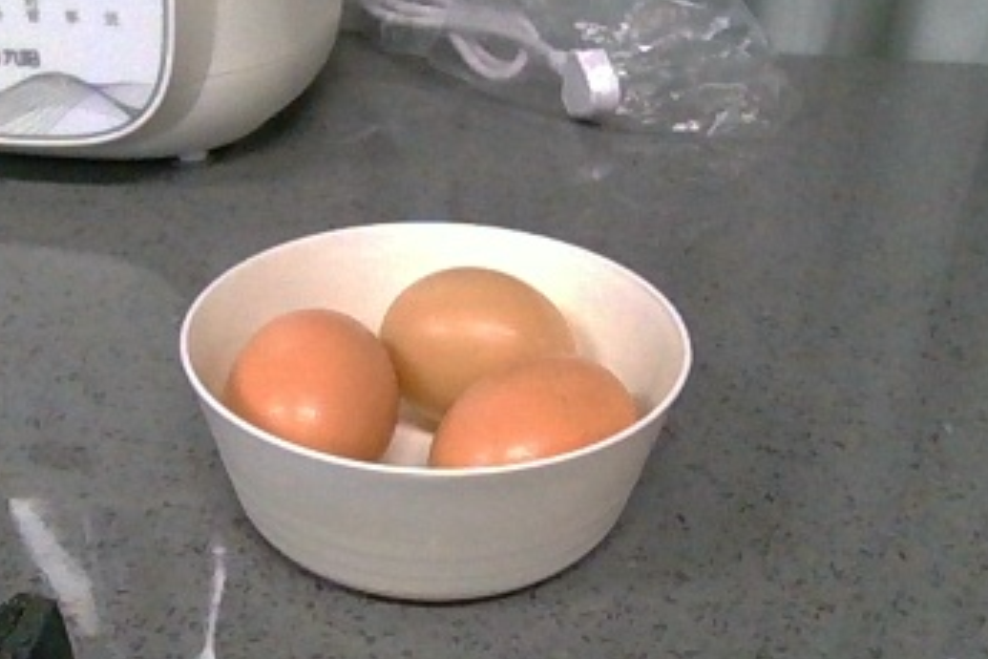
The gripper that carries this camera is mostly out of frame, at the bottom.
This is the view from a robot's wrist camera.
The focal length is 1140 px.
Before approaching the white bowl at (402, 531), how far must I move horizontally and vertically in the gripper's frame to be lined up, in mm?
left by 12 mm, down by 73 mm

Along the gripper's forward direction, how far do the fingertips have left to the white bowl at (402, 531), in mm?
109 mm

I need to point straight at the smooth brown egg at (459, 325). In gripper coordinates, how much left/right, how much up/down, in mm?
right by 1 mm, down by 62 mm

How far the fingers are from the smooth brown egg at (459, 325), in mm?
187 mm

